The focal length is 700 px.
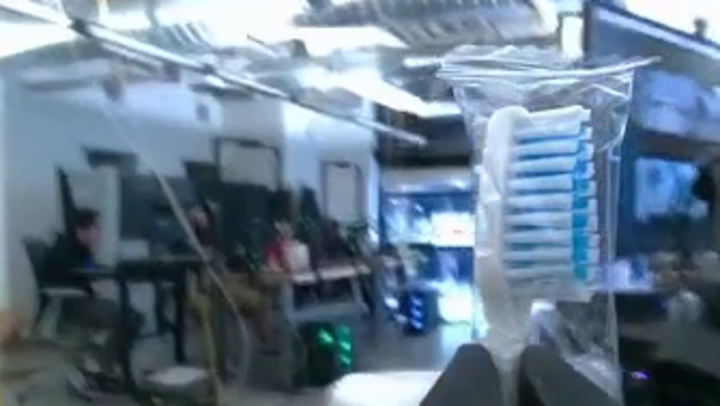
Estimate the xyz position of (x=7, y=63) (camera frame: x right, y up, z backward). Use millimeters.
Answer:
(-2683, 1060, -5760)

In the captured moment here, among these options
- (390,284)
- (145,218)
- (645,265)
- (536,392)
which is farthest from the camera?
(390,284)

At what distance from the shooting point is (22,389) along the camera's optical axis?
4.794 meters

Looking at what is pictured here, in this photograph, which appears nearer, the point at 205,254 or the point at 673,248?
the point at 673,248

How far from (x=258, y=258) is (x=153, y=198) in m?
0.766

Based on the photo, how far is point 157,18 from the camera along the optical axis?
5200mm

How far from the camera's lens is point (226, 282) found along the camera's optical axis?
457.9 centimetres

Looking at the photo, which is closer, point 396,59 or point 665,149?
point 665,149

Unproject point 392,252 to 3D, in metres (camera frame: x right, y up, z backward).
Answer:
(0.264, -0.391, -5.447)

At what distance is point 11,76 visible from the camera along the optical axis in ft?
18.855

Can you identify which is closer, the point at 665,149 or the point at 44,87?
the point at 665,149

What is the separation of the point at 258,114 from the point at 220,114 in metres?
0.307

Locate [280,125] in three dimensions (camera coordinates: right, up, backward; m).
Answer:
(-0.611, 0.605, -5.703)

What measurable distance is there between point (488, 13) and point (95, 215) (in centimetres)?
283.3

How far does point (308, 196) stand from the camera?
558.9cm

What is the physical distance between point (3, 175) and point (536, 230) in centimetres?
620.7

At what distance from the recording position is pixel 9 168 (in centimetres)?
568.0

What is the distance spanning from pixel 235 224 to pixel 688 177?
3.830 metres

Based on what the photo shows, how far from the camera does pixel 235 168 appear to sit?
17.662 ft

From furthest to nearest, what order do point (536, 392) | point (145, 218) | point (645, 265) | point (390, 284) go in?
point (390, 284), point (145, 218), point (645, 265), point (536, 392)

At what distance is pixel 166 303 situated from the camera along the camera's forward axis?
4.611 metres

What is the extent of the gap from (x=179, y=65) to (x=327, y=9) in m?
1.405

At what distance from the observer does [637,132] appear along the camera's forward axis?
3.760 feet
